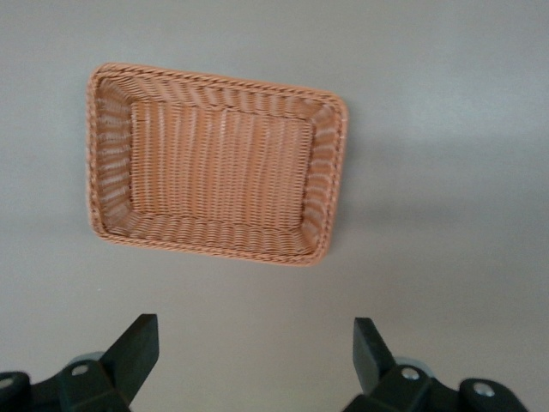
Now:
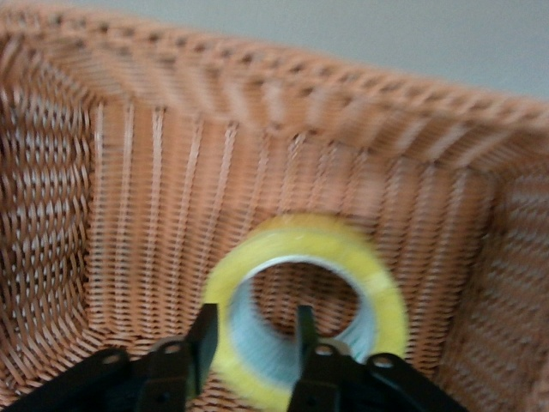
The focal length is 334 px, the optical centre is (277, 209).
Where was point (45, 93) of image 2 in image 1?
[112, 98]
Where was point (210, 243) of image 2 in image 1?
[189, 162]
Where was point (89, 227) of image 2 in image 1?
[131, 159]
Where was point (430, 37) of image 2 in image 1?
[276, 61]
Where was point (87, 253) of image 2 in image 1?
[130, 173]
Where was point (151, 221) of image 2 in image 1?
[161, 154]
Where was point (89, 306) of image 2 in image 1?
[133, 200]
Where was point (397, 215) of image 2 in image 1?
[273, 142]
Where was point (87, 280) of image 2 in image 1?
[131, 187]
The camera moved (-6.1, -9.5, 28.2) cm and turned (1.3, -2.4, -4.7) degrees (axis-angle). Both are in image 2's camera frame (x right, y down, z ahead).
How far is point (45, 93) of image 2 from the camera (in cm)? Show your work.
Same point in image 1: (112, 98)
Lens distortion: small
Corrected for the turn = (112, 98) rotated by (-1.3, 2.4, 4.7) degrees = (139, 96)
Shift in x = 139 − 45 = 94 px
Pixels from centre = 139 − 277 = -138 px
Depth = (focal length × move right − pixels from centre × move ahead) / shift = (334 × (-6.1) − (-138) × 28.2) / 94 = (-2037.4 − (-3891.6)) / 94 = 1854.2 / 94 = 19.7 cm
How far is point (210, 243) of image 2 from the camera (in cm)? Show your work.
Same point in image 1: (189, 162)
Lens distortion: small
Corrected for the turn = (189, 162) rotated by (-1.3, 2.4, 4.7) degrees = (208, 164)
Shift in y = 164 − 243 = -79 px
Pixels from centre = 164 − 209 = -45 px
Depth = (focal length × move down − pixels from centre × move ahead) / shift = (334 × (-9.5) − (-45) × 28.2) / (-79) = (-3173 − (-1269)) / (-79) = -1904 / (-79) = 24.1 cm
